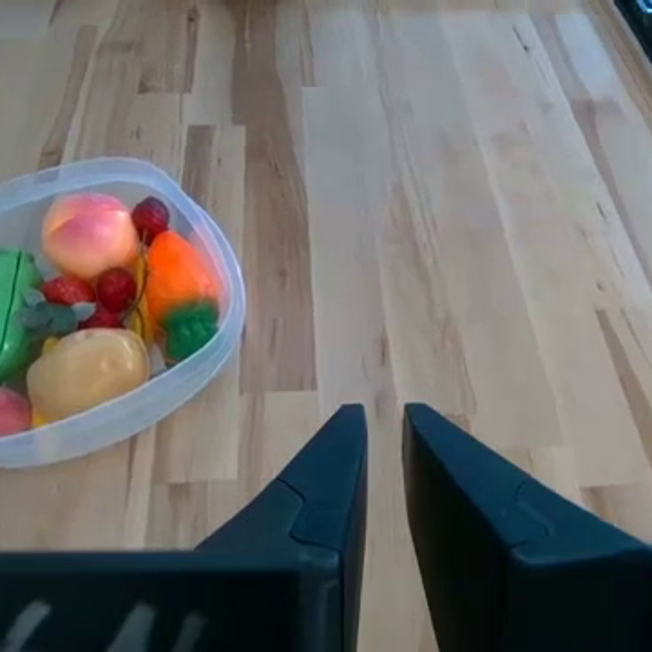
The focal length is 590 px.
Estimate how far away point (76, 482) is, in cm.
29.6
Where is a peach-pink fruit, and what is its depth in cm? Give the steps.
Location: (89, 227)
Edge pixels: (43, 250), (130, 217)
Apparent size = sqrt((130 - 43)**2 + (250 - 217)**2) = 93 px
True size ~ 5.1 cm
Distance from the camera = focal length * true size / apparent size = 590 * 5.1 / 93 = 32.4 cm
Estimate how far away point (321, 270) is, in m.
0.379
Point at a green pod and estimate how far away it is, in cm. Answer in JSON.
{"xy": [0, 345], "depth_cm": 30.4}
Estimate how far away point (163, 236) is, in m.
0.344
